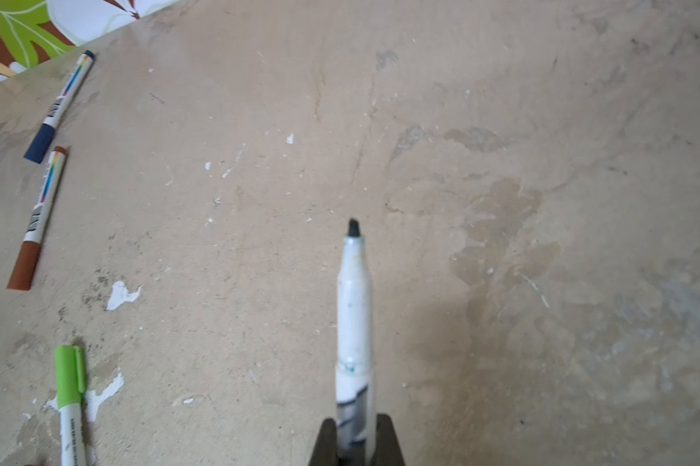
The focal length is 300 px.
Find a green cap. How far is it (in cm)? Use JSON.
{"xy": [67, 353], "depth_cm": 20.6}
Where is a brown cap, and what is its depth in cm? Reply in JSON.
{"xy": [28, 255], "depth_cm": 25.8}
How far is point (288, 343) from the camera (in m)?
0.168
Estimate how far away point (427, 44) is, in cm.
20.6
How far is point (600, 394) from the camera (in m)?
0.119
